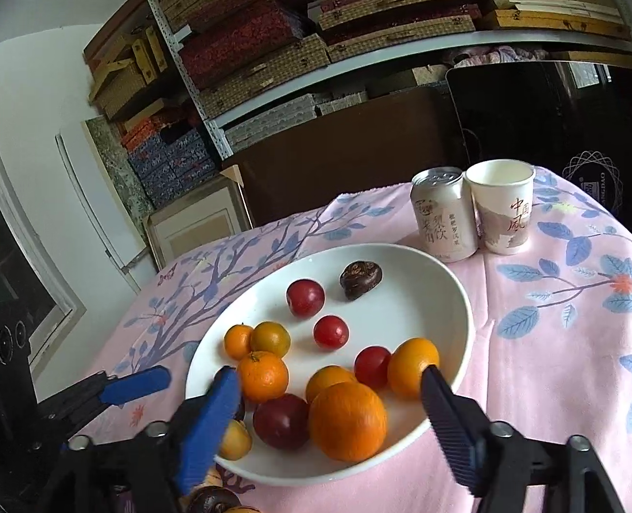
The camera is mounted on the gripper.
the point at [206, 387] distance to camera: 9.6 inches
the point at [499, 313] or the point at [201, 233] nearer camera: the point at [499, 313]
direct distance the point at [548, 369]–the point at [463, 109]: 34.7 inches
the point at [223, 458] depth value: 6.4 inches
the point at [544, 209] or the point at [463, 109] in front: the point at [544, 209]
